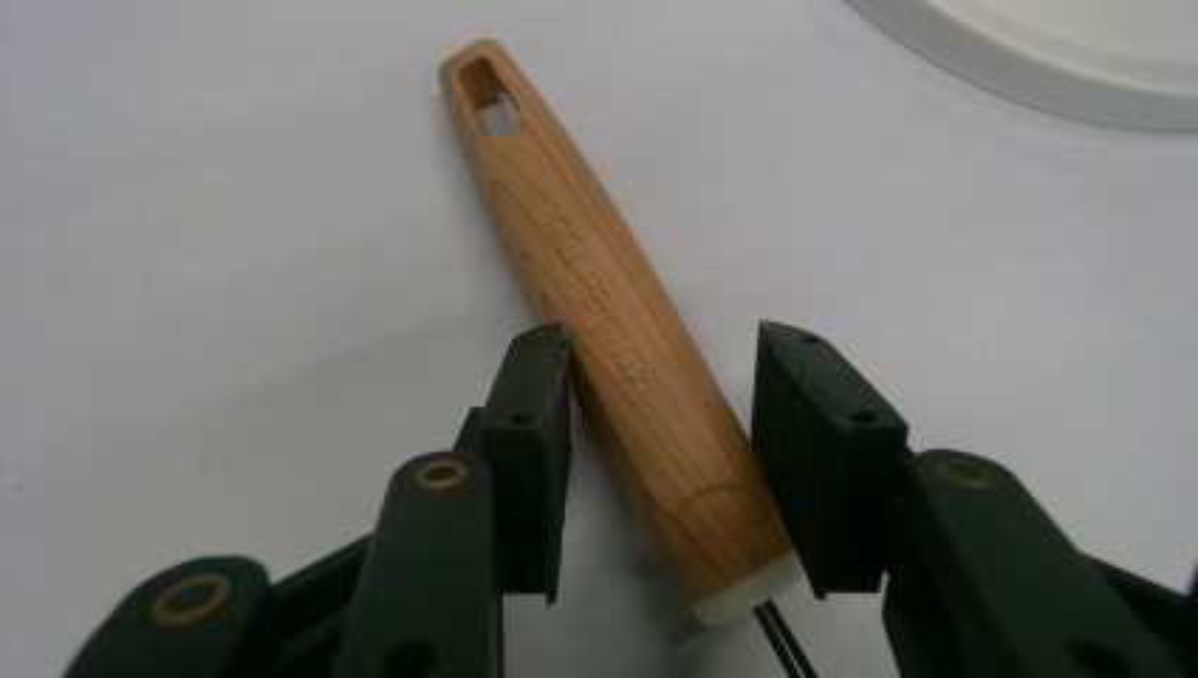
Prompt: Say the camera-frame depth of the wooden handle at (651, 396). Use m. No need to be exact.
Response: 0.09 m

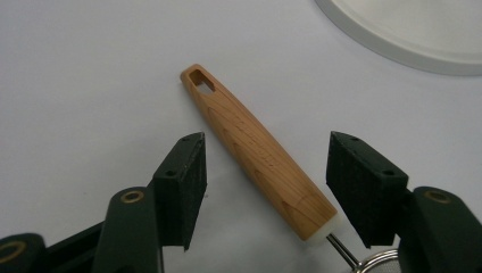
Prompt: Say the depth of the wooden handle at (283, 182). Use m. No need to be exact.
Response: 0.12 m

